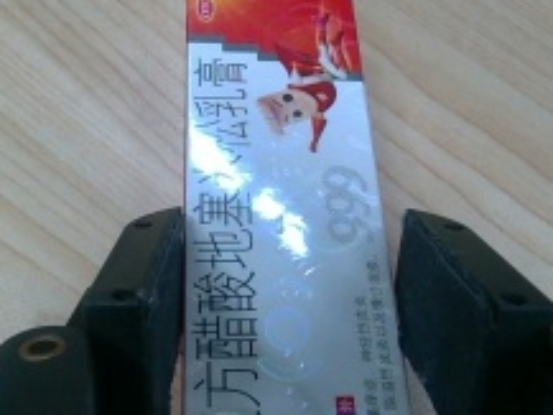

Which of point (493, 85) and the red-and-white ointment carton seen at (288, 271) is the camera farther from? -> point (493, 85)
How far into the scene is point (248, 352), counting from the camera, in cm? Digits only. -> 8.1
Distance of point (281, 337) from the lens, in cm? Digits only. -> 8.3
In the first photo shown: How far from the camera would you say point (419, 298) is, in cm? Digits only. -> 8.8
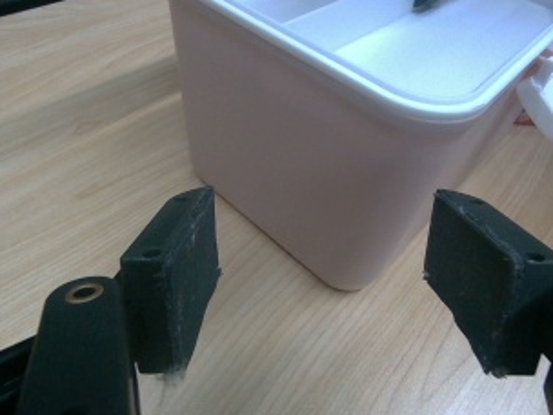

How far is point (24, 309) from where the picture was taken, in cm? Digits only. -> 20.4
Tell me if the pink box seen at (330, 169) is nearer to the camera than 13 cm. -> No.
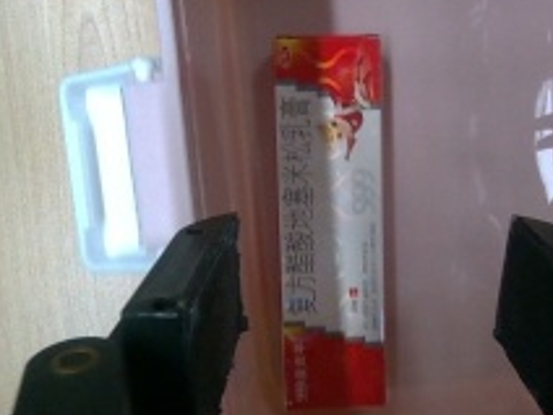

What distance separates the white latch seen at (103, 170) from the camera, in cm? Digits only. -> 13.3
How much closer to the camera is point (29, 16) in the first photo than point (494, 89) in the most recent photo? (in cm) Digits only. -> 7.8
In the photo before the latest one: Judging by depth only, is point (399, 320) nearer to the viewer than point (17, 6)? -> Yes.
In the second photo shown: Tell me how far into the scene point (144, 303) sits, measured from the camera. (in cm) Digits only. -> 7.3
